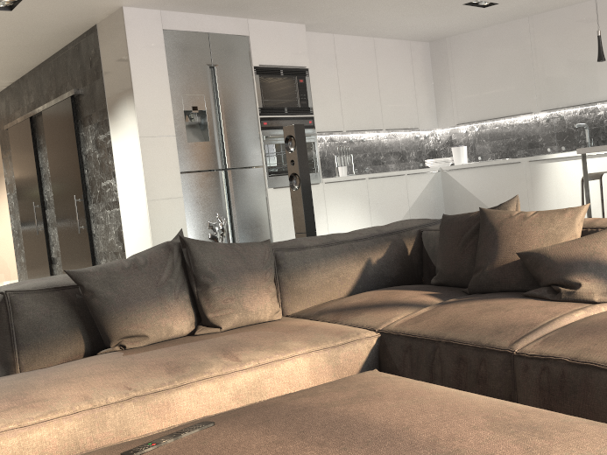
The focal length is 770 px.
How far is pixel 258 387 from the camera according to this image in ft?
8.23

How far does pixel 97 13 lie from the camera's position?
6.40 metres

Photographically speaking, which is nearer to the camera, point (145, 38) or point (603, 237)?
point (603, 237)

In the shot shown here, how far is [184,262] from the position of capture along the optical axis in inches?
120

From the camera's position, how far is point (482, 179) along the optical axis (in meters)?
8.32

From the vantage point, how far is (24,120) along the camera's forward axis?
8945 millimetres

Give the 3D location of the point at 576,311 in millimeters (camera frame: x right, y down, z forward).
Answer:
(877, 273, 2403)

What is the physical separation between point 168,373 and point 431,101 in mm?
7174

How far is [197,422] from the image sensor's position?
6.12 ft

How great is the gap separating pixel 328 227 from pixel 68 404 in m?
5.41

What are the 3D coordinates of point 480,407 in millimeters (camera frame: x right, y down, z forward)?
(382, 390, 1641)

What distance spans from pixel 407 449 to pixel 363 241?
90.0 inches

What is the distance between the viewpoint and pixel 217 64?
679 cm

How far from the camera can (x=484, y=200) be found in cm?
833

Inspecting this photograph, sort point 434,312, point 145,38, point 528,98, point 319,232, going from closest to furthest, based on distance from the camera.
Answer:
point 434,312, point 145,38, point 319,232, point 528,98

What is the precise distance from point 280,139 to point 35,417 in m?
5.23

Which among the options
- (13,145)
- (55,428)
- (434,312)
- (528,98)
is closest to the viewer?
(55,428)

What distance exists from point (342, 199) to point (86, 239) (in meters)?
2.48

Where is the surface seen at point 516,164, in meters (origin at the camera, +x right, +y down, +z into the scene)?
(2.25, -0.67, 7.97)

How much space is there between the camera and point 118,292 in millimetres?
2855

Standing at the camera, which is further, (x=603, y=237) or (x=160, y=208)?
(x=160, y=208)

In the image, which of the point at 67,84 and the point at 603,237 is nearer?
the point at 603,237

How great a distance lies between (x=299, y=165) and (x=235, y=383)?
1.85 m
